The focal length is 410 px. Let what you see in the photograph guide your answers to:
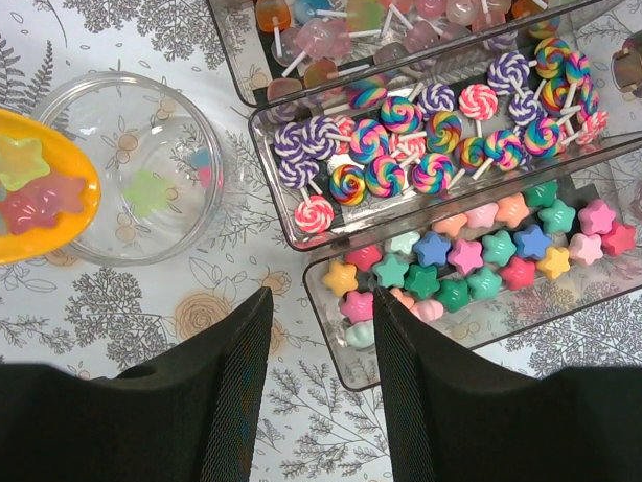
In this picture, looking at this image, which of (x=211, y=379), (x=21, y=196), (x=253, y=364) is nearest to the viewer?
(x=211, y=379)

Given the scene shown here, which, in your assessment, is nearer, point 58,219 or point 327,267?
point 58,219

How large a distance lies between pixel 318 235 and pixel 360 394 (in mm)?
118

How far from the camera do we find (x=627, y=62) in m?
0.241

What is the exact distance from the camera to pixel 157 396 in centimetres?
4.9

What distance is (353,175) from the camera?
0.266 meters

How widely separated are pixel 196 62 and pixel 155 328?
179mm

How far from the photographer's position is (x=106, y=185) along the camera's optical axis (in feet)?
0.884

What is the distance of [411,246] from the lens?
0.265 metres

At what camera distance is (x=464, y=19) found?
0.262m

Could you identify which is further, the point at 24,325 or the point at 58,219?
the point at 24,325

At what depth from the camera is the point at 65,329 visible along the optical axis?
0.278 meters

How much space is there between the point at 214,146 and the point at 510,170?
7.50 inches

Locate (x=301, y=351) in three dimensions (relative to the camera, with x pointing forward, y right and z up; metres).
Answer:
(0.286, -0.013, -0.077)

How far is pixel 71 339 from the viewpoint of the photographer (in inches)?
10.96

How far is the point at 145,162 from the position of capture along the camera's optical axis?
26.9 cm

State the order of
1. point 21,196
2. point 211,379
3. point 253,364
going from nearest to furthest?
point 211,379, point 253,364, point 21,196

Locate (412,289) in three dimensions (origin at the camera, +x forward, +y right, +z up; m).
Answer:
(0.268, 0.060, -0.031)

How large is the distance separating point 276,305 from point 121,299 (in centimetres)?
10.4

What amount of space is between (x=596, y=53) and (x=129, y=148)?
0.308 meters

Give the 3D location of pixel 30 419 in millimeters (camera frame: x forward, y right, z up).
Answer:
(34, -24, -15)

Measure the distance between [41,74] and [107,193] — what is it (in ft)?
0.277
